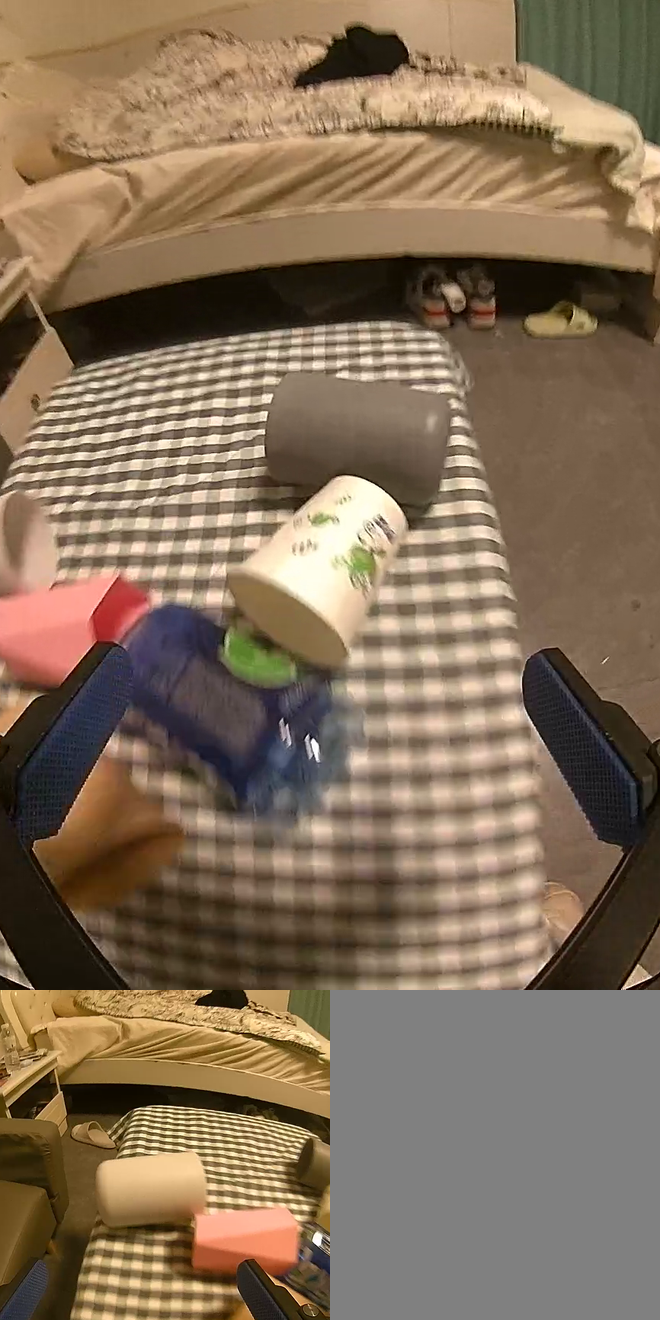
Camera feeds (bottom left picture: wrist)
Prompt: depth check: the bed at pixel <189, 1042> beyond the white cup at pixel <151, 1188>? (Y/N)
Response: Y

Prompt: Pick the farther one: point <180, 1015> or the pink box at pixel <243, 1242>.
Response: point <180, 1015>

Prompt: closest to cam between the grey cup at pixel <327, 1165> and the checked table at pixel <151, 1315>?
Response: checked table

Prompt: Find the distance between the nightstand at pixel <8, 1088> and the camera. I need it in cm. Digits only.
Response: 65.8

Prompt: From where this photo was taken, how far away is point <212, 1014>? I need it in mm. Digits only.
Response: 1051

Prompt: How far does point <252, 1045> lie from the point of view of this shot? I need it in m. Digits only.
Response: 1.017

